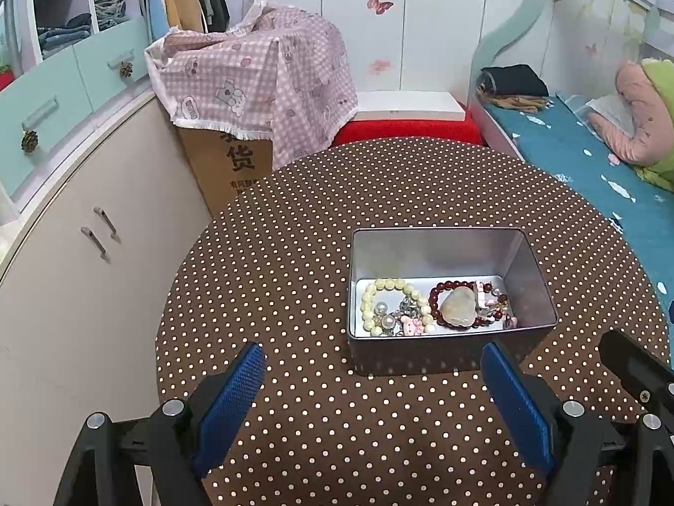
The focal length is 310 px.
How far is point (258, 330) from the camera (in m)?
0.26
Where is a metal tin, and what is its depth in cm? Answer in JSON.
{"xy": [419, 255], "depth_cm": 26.7}
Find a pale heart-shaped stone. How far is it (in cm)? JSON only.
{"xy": [458, 310], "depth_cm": 25.7}
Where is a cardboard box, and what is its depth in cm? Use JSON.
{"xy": [225, 165], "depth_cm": 99.9}
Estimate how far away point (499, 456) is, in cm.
18.8
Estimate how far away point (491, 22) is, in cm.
114.9
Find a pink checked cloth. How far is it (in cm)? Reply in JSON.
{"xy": [275, 79], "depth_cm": 73.8}
